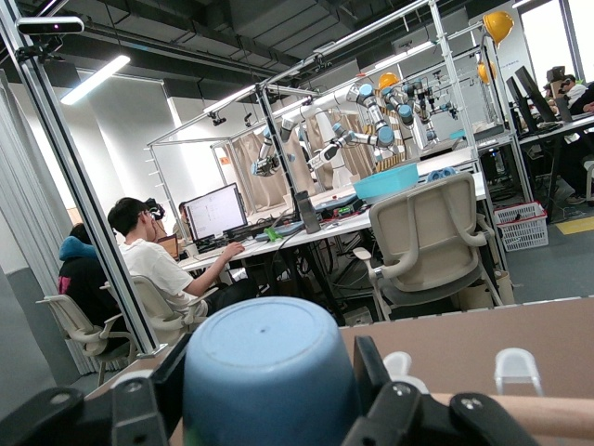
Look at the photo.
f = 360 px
Say the depth of point column 254, row 247. A rough figure will do. -> around 7 feet
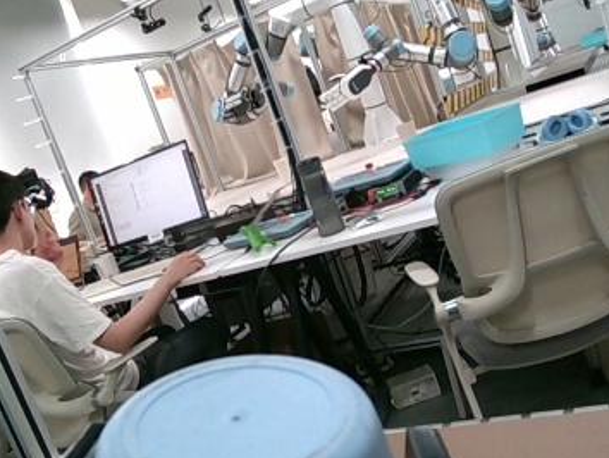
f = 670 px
Say the depth of point column 401, row 388. A rough figure will do. -> around 8 feet
